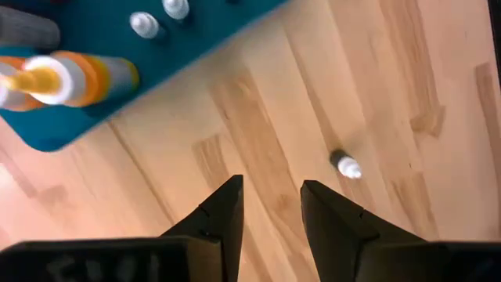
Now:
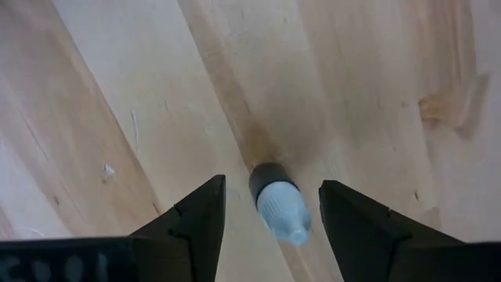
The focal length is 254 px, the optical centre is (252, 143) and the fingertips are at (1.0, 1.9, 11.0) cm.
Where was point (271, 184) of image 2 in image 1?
[343, 157]
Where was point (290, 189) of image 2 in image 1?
[350, 159]
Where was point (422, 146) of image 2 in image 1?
[412, 141]
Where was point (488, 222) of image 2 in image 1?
[452, 180]
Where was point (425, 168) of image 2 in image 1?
[414, 152]
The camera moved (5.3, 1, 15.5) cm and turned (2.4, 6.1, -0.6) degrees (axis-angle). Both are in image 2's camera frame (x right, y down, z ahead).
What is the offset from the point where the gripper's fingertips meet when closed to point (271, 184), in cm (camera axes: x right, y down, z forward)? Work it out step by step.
Match in image 1: (343, 157)
Lens distortion: small
Corrected for the turn = (343, 157) rotated by (-2.4, -6.1, 0.6) degrees = (314, 168)
Parallax in x = 314 - 271 = 43 px
Pixels from centre = 314 - 252 = 62 px
Depth = (focal length × move right - pixels from centre × move ahead) / parallax = (254 × 5.3 - 62 × 15.5) / 43 = (1346.2 - 961) / 43 = 385.2 / 43 = 9.0 cm
Right of the camera = (x - centre x) × depth / focal length = (271 - 252) × 9.0 / 254 = 0.7 cm
Down from the camera = (y - centre y) × depth / focal length = (184 - 143) × 9.0 / 254 = 1.5 cm
From the fingertips = (right, down, depth) - fingertips = (0.7, 1.5, 9.0) - (1.0, 1.9, 11.0) = (-0.3, -0.4, -2.0) cm
Would the fingertips close on that exact spot? maybe
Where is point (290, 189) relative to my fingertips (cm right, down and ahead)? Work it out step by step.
Match in image 1: (350, 159)
Lens distortion: small
Corrected for the turn = (350, 159) rotated by (-2.4, -6.1, 0.6) degrees = (320, 170)
Parallax in x = 320 - 290 = 30 px
Pixels from centre = 320 - 252 = 68 px
Depth = (focal length × move right - pixels from centre × move ahead) / parallax = (254 × 5.3 - 68 × 15.5) / 30 = (1346.2 - 1054) / 30 = 292.2 / 30 = 9.7 cm
Right of the camera = (x - centre x) × depth / focal length = (290 - 252) × 9.7 / 254 = 1.5 cm
Down from the camera = (y - centre y) × depth / focal length = (189 - 143) × 9.7 / 254 = 1.8 cm
From the fingertips = (right, down, depth) - fingertips = (1.5, 1.8, 9.7) - (1.0, 1.9, 11.0) = (0.5, -0.1, -1.3) cm
Would the fingertips close on that exact spot? yes
